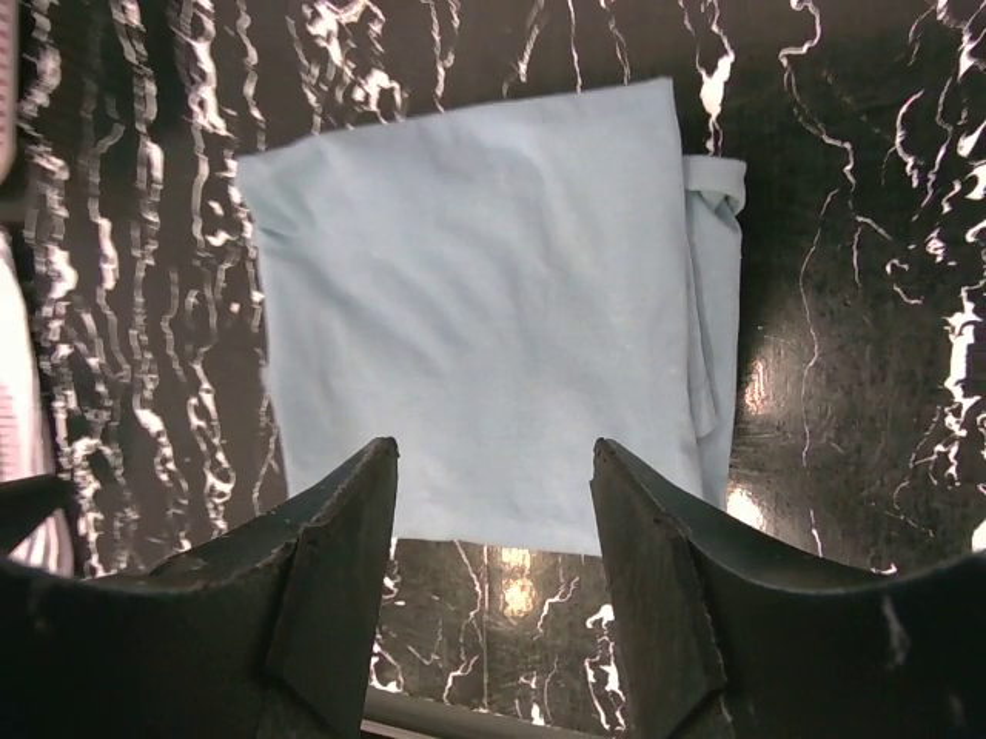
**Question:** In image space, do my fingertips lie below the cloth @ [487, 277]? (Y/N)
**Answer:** Y.

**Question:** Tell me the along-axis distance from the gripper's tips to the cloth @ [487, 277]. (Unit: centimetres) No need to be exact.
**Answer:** 16 cm.

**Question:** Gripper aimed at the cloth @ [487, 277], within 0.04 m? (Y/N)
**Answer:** N.

